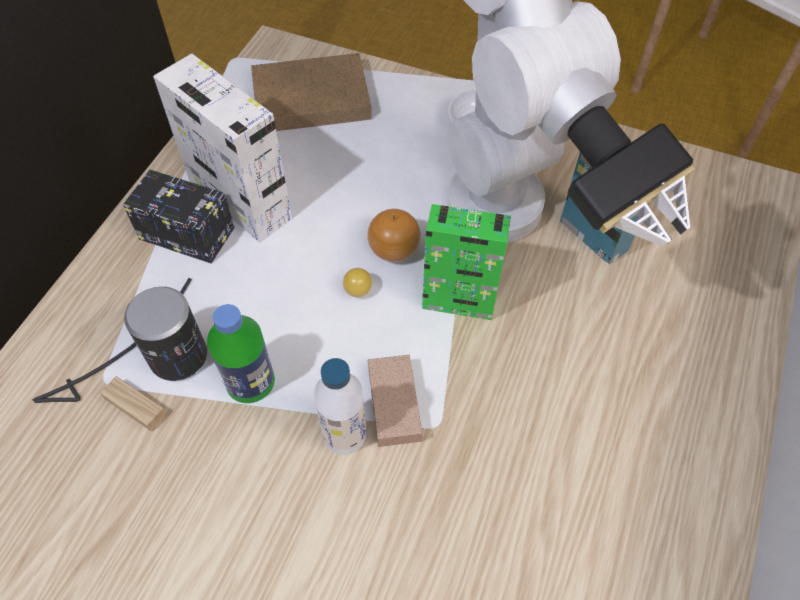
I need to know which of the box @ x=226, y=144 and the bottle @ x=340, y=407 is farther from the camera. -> the box
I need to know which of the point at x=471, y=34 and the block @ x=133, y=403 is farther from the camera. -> the point at x=471, y=34
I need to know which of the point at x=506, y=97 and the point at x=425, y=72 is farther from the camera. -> the point at x=425, y=72
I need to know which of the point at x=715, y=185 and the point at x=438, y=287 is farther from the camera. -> the point at x=715, y=185
